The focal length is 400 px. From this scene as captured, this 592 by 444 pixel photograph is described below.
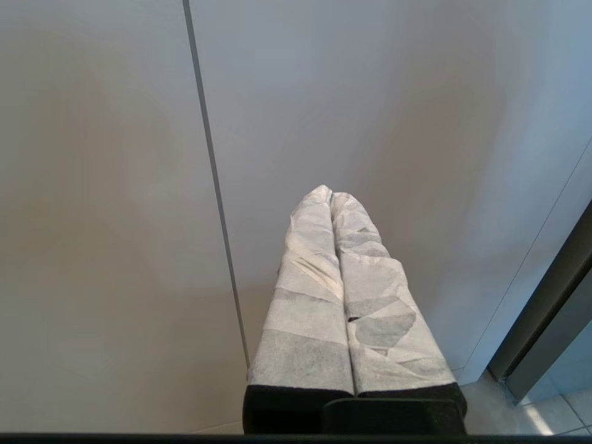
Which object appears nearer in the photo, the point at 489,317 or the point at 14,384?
the point at 14,384

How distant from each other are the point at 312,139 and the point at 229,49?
11.6cm

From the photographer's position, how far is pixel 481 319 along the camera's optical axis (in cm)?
73.3

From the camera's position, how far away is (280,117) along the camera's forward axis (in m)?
0.37

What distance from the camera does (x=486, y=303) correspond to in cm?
69.5

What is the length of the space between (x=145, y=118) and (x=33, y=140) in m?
0.09

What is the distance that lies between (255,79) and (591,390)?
1.05 meters

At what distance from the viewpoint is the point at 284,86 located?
352mm

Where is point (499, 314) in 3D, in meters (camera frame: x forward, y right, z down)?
(0.736, 0.374, 0.170)

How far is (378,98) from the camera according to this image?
0.38m

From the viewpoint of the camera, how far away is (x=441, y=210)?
1.666 feet

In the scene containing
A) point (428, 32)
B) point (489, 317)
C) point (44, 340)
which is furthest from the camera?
point (489, 317)

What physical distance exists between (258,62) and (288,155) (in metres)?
0.10

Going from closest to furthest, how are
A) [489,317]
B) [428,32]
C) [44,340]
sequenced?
[428,32] → [44,340] → [489,317]

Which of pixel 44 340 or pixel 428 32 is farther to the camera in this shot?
pixel 44 340

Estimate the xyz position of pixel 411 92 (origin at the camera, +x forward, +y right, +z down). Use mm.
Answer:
(386, 110, -125)

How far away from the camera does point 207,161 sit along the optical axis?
1.261 ft

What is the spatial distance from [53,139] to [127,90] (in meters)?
0.08

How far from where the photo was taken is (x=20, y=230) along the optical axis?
38.5 cm

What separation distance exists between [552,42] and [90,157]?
44.4 centimetres

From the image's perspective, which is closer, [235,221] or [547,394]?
[235,221]

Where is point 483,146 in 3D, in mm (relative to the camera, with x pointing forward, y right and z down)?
(454, 211, -85)

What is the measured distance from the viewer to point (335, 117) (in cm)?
38.5
